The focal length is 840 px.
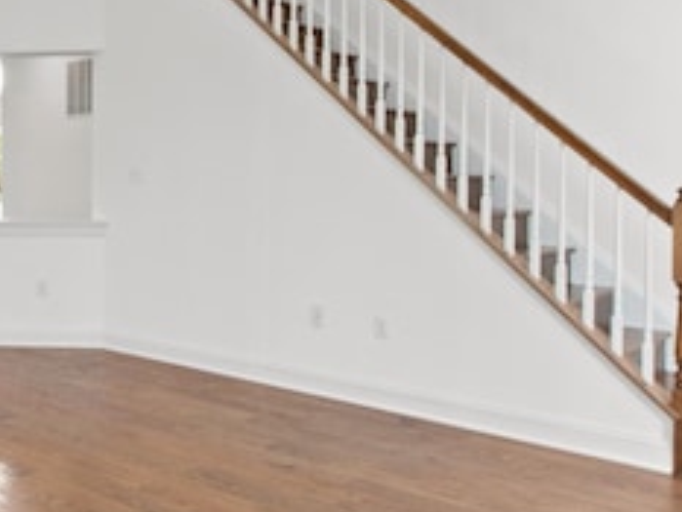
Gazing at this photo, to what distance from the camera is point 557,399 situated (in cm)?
434

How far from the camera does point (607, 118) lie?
16.9 feet

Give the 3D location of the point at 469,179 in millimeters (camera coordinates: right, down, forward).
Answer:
(673, -447, 5081)

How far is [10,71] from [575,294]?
5.66 m

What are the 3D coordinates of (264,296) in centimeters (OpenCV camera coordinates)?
(-50, 25, 523)

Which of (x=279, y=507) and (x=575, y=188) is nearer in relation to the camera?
(x=279, y=507)

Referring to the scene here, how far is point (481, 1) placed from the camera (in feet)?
18.0

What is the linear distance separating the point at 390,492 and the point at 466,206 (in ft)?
5.16

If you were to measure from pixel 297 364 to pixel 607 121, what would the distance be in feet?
7.24

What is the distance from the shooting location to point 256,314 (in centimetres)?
526

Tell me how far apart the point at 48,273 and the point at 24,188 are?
2.27 meters

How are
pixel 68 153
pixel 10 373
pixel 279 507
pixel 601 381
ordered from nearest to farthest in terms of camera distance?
pixel 279 507 → pixel 601 381 → pixel 10 373 → pixel 68 153

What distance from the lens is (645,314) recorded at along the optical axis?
4860 millimetres

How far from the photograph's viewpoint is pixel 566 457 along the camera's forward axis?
4.19 meters

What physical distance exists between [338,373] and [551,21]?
239cm

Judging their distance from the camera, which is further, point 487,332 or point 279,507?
point 487,332

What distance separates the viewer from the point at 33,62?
7.66m

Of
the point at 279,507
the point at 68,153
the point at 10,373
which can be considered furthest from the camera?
the point at 68,153

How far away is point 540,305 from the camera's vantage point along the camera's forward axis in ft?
14.3

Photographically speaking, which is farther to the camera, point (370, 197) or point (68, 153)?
point (68, 153)

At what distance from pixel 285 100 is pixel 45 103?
358 centimetres

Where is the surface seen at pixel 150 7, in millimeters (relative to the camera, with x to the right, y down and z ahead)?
(-1303, -1713, 5538)

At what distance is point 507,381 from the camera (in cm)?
446
